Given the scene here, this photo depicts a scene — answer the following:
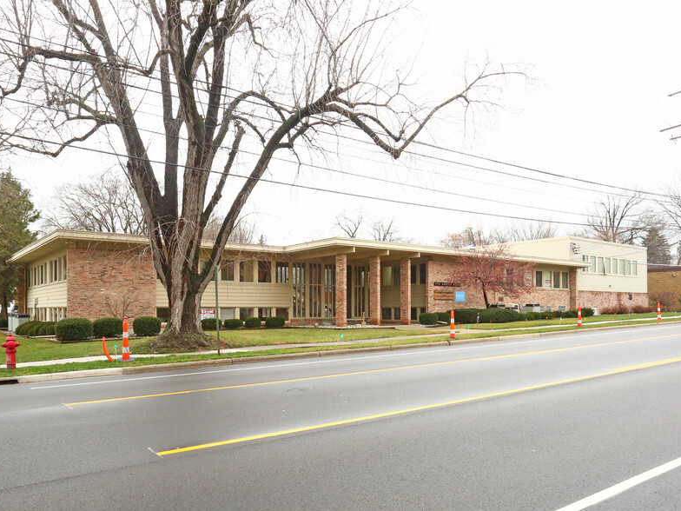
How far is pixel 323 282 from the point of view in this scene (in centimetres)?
3411

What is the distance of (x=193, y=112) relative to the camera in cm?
1556

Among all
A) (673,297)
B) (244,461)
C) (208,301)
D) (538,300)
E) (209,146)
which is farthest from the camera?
(673,297)

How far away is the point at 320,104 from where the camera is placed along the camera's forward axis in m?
15.0

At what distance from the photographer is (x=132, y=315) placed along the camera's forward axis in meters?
25.6

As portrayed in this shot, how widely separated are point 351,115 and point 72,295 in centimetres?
1672

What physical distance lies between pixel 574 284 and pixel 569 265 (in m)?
2.25

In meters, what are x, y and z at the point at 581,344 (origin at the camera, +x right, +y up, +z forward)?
(7.97, -2.95, 17.37)

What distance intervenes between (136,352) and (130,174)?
5.65m

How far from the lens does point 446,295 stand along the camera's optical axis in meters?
34.6

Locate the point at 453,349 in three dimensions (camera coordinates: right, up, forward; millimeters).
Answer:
(3658, -3046, 16883)

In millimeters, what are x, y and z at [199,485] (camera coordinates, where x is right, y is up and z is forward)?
(-1184, -1926, 4342)

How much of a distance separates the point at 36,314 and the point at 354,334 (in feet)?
70.8

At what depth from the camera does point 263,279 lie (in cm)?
3186

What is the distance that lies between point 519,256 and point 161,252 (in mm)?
26039

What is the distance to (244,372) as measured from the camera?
38.7 feet

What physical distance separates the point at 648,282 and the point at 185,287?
5544 centimetres

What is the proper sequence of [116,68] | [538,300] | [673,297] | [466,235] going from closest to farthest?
1. [116,68]
2. [538,300]
3. [673,297]
4. [466,235]

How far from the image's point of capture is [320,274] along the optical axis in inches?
1348

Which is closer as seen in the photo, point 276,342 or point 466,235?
point 276,342

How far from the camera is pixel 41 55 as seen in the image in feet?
43.9

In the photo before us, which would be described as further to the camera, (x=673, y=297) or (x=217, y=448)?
(x=673, y=297)

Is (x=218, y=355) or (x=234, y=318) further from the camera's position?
(x=234, y=318)
